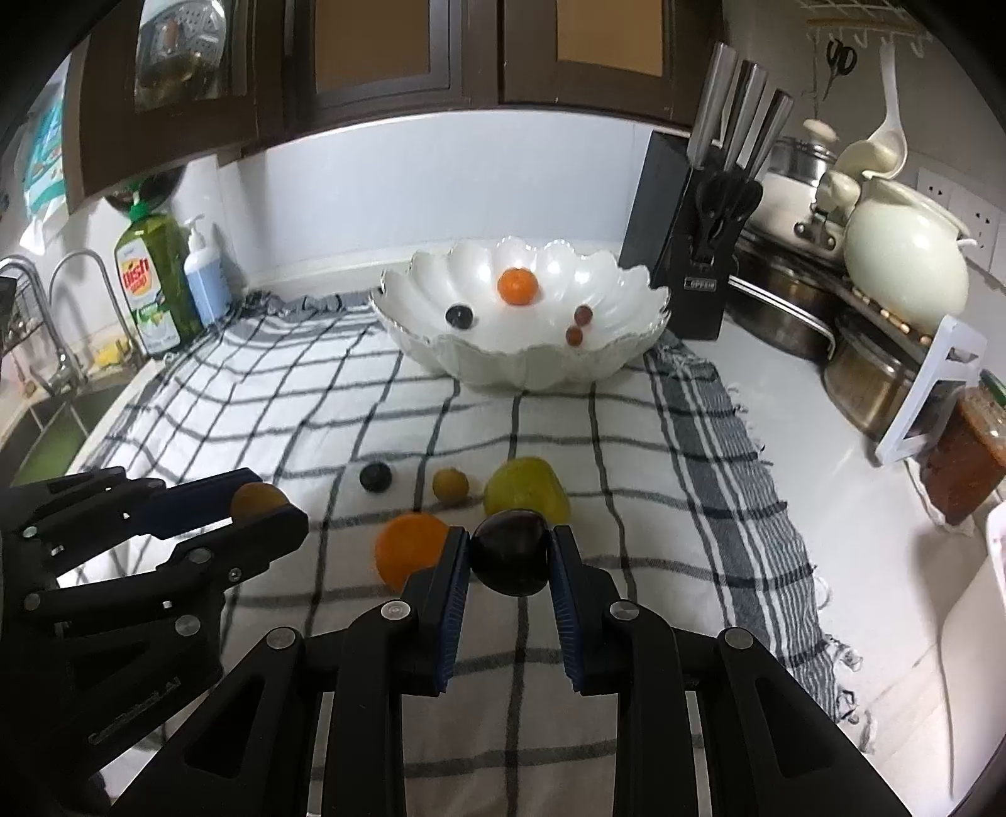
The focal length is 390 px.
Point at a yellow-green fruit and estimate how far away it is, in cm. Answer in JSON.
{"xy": [526, 489], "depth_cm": 19.8}
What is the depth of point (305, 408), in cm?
31.3
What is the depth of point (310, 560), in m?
0.20
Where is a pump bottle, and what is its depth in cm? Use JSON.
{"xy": [204, 276], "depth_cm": 38.8}
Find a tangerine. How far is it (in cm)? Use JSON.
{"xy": [518, 287], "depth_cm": 41.5}
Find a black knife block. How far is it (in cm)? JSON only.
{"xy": [684, 239], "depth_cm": 33.4}
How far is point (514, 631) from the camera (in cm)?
17.8
